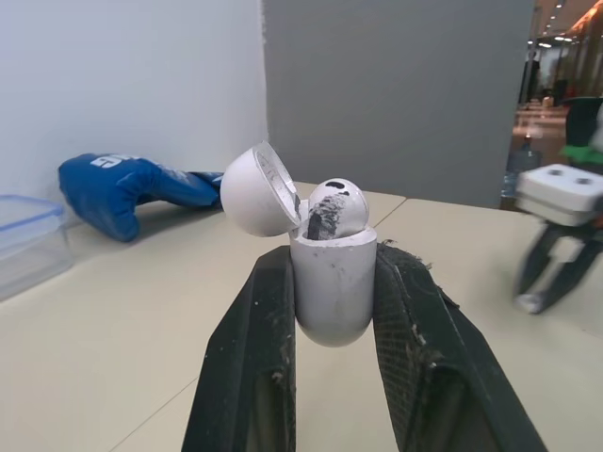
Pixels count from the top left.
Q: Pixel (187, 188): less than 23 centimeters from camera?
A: No.
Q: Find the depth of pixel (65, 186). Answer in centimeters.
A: About 48.6 centimeters.
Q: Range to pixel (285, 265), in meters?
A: Looks like 0.081 meters.
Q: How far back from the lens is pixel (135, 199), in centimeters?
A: Roughly 47.1 centimeters from the viewpoint.
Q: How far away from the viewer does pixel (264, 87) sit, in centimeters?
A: Roughly 86.6 centimeters.
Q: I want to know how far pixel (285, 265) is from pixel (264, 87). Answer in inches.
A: Around 33.8 inches.
